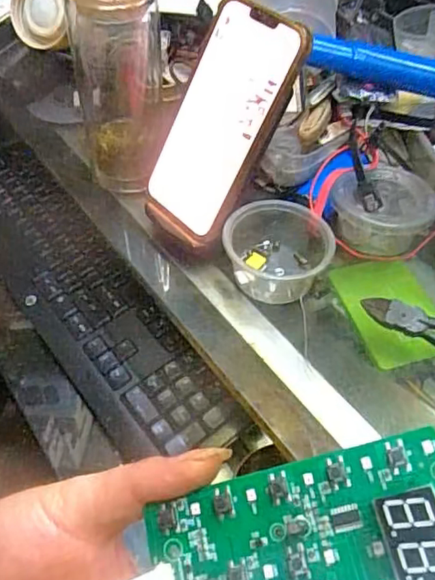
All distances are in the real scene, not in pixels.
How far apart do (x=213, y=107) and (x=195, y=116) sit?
16 millimetres

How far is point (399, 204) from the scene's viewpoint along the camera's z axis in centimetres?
42.1

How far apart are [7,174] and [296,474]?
1.758ft

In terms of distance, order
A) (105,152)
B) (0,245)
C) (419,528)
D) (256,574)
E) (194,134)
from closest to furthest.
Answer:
(419,528), (256,574), (194,134), (105,152), (0,245)

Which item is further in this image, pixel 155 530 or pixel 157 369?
pixel 157 369

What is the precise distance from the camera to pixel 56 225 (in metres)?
0.573

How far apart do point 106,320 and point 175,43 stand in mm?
259

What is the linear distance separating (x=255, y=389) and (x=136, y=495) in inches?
6.10

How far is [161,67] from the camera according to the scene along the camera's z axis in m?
0.481

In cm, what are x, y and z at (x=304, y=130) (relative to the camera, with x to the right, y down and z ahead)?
(7.0, -12.9, 43.2)

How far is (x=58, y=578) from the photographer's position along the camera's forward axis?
220mm

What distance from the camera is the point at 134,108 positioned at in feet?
1.511

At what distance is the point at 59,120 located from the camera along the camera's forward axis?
53.3cm

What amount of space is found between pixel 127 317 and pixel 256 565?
1.094 feet

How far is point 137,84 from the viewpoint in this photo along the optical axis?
0.444m

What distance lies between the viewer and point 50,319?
516 millimetres

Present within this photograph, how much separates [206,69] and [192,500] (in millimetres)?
290

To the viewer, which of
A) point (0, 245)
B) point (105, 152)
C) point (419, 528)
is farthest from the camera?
point (0, 245)

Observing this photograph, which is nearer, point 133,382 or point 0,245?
point 133,382

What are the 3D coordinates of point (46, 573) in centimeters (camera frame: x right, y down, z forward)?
(-6.7, 11.1, 21.9)

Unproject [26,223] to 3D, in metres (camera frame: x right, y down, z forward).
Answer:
(-0.205, -0.072, 0.582)

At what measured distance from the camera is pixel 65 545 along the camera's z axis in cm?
21.7

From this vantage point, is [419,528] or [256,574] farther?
[256,574]
